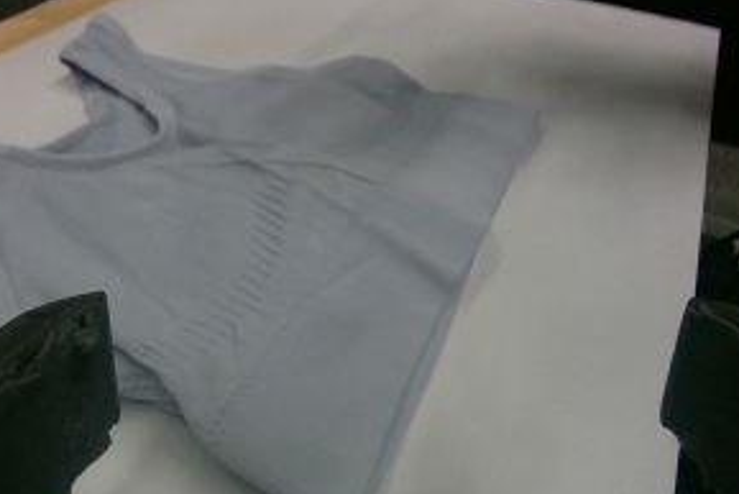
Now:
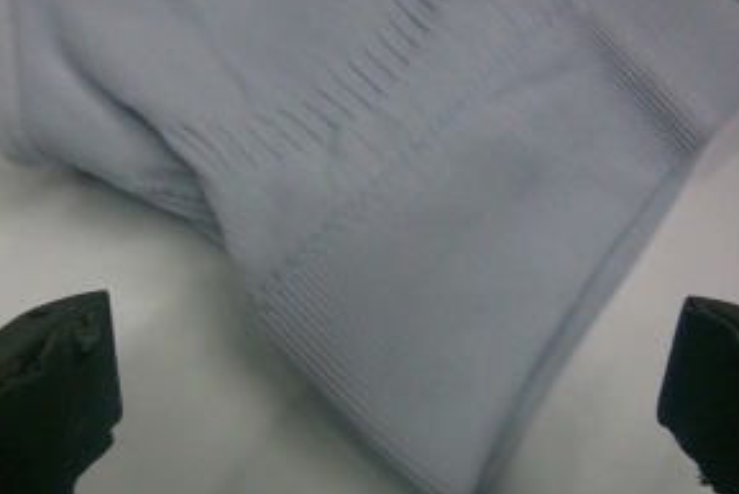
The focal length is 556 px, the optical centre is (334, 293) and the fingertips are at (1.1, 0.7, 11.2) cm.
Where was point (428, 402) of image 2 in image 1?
[321, 475]
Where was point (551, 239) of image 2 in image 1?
[378, 362]
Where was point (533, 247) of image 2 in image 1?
[368, 369]
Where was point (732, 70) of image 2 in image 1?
[461, 238]
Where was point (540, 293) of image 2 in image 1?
[379, 395]
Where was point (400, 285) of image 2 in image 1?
[290, 411]
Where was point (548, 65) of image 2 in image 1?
[354, 258]
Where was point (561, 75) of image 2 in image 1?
[364, 262]
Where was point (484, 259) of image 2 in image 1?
[339, 384]
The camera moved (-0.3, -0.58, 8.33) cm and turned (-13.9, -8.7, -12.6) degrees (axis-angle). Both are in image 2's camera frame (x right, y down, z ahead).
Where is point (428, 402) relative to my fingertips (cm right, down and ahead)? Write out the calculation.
Match in image 1: (321, 475)
Lens distortion: small
Corrected for the turn = (321, 475) rotated by (13.9, 8.7, 12.6) degrees = (381, 337)
Shift in y = 337 - 402 = -65 px
Pixels from centre = 337 - 293 = 44 px
Depth = (focal length · move down - pixels from centre · move ahead) / shift = (556 · (-0.58) - 44 · 8.33) / (-65) = (-322.48 - 366.52) / (-65) = -689 / (-65) = 10.6 cm
Right of the camera = (x - centre x) · depth / focal length = (428 - 334) · 10.6 / 556 = 1.8 cm
Down from the camera = (y - centre y) · depth / focal length = (402 - 293) · 10.6 / 556 = 2.1 cm
Offset = (right, down, depth) - fingertips = (1.8, 2.1, 10.6) - (1.1, 0.7, 11.2) = (0.7, 1.4, -0.6) cm
If I closed now, would that point be between the fingertips? maybe
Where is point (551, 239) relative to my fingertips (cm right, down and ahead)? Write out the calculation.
Match in image 1: (378, 362)
Lens distortion: small
Corrected for the turn = (378, 362) rotated by (13.9, 8.7, 12.6) degrees = (463, 245)
Shift in x = 463 - 551 = -88 px
Pixels from centre = 463 - 334 = 129 px
Depth = (focal length · move right - pixels from centre · move ahead) / shift = (556 · (-0.3) - 129 · 8.33) / (-88) = (-166.8 - 1074.57) / (-88) = -1241.37 / (-88) = 14.1 cm
Right of the camera = (x - centre x) · depth / focal length = (551 - 334) · 14.1 / 556 = 5.5 cm
Down from the camera = (y - centre y) · depth / focal length = (239 - 293) · 14.1 / 556 = -1.4 cm
Offset = (right, down, depth) - fingertips = (5.5, -1.4, 14.1) - (1.1, 0.7, 11.2) = (4.4, -2.1, 2.9) cm
If I closed now, would that point be between the fingertips? no
